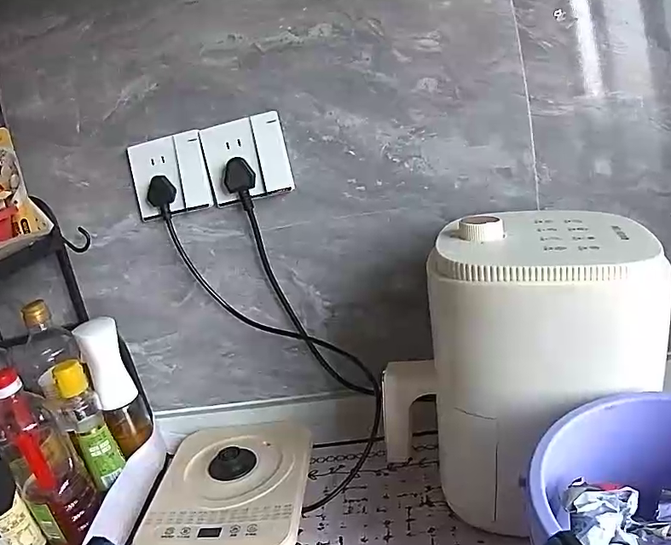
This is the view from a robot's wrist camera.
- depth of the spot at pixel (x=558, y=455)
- 30.1 centimetres
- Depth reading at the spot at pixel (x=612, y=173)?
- 53.1 centimetres
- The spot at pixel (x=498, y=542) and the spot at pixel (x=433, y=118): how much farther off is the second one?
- 12.0 centimetres
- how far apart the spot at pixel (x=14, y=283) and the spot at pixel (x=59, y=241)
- 11.5 centimetres
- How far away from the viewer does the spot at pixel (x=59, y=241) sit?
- 56.6 centimetres
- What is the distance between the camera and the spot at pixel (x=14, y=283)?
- 60.6 centimetres
